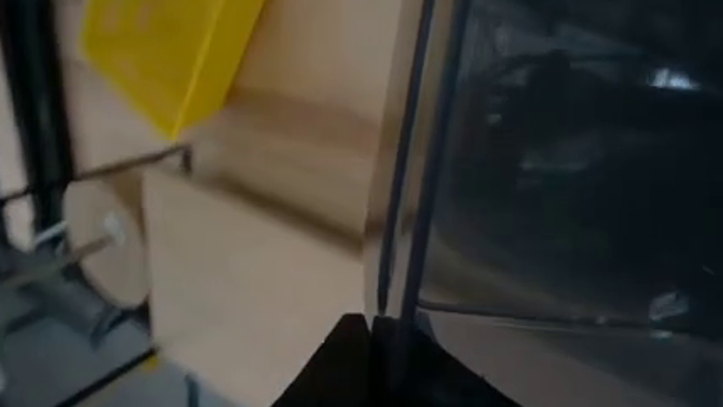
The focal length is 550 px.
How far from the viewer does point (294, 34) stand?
36.8 cm

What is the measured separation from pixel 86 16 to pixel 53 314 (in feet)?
9.187

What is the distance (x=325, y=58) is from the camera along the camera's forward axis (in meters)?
0.362

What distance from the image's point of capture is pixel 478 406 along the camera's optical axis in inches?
2.64

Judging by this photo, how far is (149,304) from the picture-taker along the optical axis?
53.8cm

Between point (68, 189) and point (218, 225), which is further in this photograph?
point (68, 189)

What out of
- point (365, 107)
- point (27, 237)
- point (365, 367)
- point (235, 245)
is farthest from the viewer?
point (27, 237)

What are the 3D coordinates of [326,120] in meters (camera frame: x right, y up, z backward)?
(-0.024, 0.056, -0.377)

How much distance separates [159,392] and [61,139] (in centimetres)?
200.2

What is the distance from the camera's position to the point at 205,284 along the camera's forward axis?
0.460 metres

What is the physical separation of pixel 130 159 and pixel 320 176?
0.216 meters

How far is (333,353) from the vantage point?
0.270 feet

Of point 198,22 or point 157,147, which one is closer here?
point 198,22

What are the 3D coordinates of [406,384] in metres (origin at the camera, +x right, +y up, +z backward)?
(0.006, -0.025, -0.076)

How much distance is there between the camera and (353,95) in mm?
361

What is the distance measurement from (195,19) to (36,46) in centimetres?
22.1

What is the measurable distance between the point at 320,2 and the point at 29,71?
34.0 centimetres

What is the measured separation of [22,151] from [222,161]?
0.898 feet

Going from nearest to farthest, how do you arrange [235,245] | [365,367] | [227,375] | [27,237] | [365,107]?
1. [365,367]
2. [365,107]
3. [235,245]
4. [227,375]
5. [27,237]

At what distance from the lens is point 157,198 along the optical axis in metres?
0.456

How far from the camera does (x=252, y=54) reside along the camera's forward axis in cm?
39.2

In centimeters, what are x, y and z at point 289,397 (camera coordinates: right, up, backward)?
(-0.9, -2.5, -6.7)

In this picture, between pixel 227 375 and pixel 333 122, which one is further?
pixel 227 375
